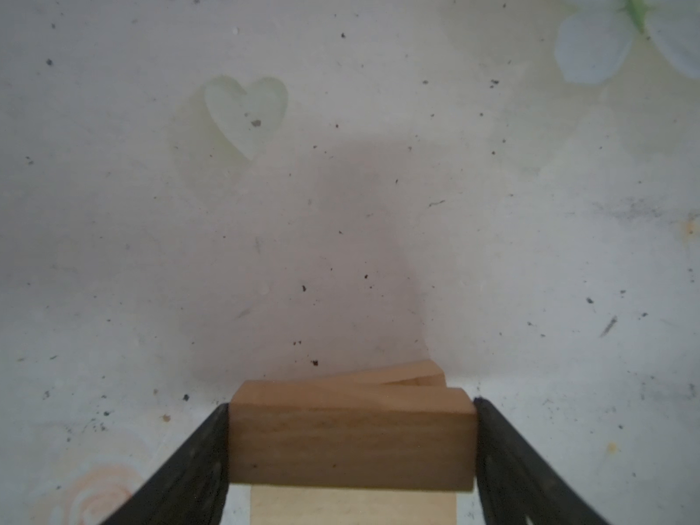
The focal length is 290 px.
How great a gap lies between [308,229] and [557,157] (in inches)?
4.58

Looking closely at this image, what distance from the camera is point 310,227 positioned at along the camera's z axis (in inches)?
4.84

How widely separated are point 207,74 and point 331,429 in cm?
13.4

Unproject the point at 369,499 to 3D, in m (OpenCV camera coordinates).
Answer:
(0.007, 0.080, 0.109)

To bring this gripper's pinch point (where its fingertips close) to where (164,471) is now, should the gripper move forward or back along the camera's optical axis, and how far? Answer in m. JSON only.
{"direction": "back", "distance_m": 0.027}

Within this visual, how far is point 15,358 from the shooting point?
0.12 m

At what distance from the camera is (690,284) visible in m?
0.14

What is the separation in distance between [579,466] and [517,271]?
84 mm

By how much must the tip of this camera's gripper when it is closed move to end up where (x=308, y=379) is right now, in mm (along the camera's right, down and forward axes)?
(-17, -3, 27)

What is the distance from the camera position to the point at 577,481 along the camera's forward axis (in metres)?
0.13

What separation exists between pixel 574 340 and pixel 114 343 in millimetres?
192

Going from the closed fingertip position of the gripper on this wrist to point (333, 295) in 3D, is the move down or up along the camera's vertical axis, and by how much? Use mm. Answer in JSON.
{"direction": "up", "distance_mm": 35}

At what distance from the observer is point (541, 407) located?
0.426 ft

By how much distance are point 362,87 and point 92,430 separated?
0.549ft

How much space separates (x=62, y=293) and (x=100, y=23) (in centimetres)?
10.2

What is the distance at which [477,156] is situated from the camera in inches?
5.06

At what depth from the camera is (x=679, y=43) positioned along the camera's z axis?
136 millimetres

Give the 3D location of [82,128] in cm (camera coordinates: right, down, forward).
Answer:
(-10.6, -5.0, 11.7)

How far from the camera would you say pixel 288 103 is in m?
0.12

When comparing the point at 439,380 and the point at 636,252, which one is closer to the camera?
the point at 439,380

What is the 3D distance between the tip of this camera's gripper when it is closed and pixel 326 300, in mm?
44

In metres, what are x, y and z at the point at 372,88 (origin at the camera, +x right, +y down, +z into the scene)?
(0.010, -0.071, 0.125)

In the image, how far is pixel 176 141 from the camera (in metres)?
0.12

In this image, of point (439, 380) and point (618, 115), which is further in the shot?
point (618, 115)
